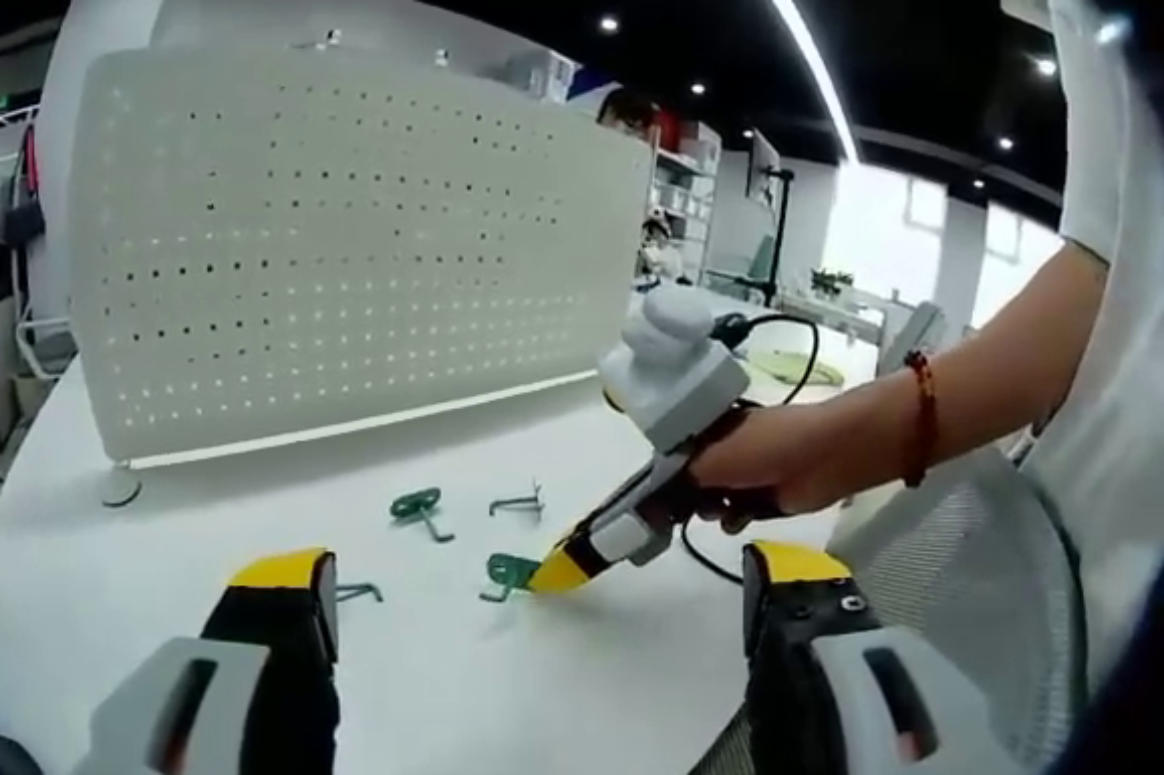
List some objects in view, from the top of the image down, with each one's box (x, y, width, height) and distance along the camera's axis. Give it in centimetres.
- white pegboard: [70, 48, 580, 413], 30.4 cm
- white shelving unit: [650, 131, 65, 153], 401.5 cm
- green potted plant: [812, 268, 42, 32], 324.6 cm
- green metal hook: [389, 487, 66, 57], 31.4 cm
- green metal hook: [479, 554, 61, 48], 25.9 cm

